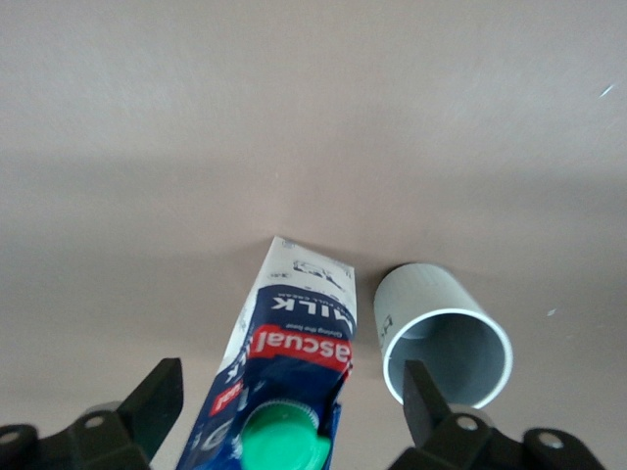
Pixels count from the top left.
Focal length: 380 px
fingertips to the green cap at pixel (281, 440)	25 mm
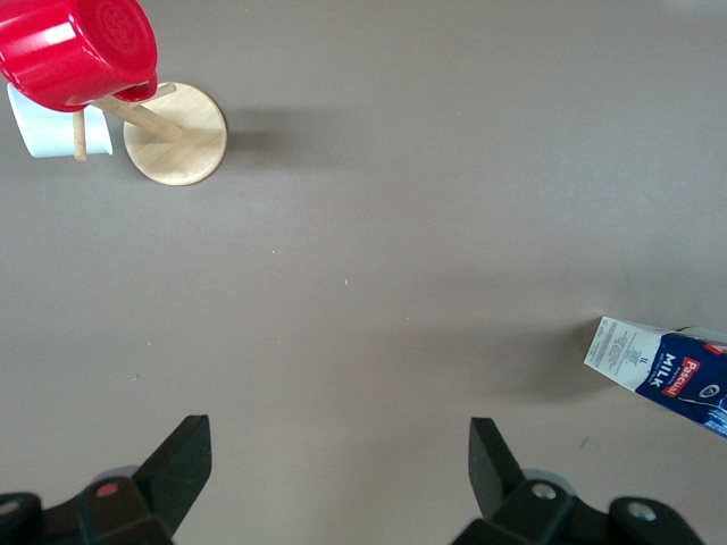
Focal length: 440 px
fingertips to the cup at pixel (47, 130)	408 mm
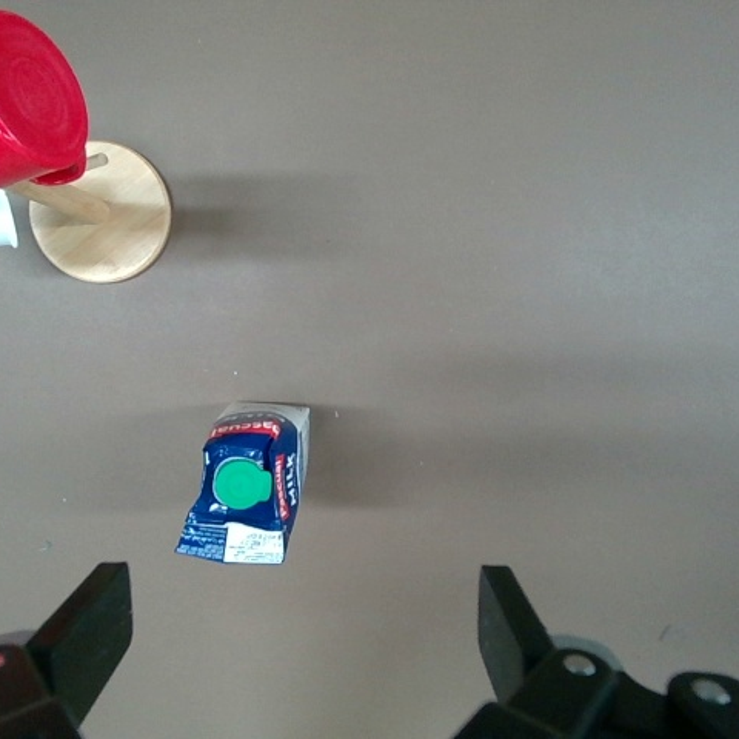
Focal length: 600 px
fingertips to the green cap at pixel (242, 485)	219 mm
